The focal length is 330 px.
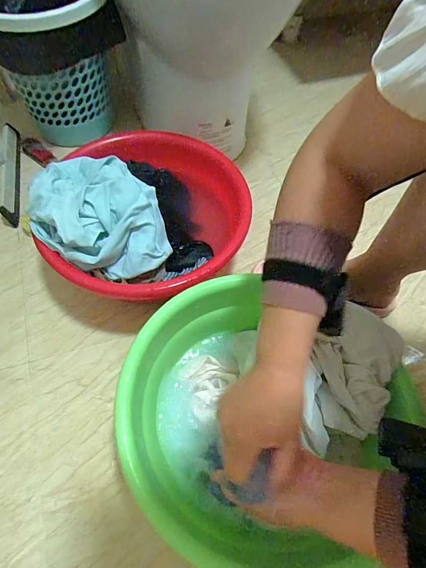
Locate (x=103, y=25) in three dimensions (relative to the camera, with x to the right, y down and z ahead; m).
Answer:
(-0.206, -0.473, 0.629)

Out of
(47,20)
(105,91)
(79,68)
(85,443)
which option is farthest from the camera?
(105,91)

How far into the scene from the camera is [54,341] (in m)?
0.55

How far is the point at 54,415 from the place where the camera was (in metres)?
0.49

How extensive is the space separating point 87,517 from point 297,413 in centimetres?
33.9

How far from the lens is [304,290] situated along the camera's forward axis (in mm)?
329

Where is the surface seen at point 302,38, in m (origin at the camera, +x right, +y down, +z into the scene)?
(0.202, -0.564, 0.829)

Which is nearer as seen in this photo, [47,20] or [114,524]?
[114,524]

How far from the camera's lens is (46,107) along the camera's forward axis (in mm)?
712

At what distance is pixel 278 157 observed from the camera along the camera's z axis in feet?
2.71

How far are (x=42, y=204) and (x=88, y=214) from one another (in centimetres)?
7.0

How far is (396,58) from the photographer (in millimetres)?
237

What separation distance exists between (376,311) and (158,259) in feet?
1.28

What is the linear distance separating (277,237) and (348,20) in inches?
30.84

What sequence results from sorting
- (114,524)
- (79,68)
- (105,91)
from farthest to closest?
(105,91) → (79,68) → (114,524)

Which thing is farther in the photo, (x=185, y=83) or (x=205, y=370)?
(x=185, y=83)

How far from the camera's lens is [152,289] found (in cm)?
48.0

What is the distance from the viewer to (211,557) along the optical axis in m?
0.31

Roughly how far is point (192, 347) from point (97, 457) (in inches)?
8.64

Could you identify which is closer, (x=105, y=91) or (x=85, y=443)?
(x=85, y=443)

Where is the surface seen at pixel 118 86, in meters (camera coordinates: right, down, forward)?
(-0.218, -0.444, 0.767)

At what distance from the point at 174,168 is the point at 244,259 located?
22.4 centimetres

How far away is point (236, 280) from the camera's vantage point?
0.49 meters
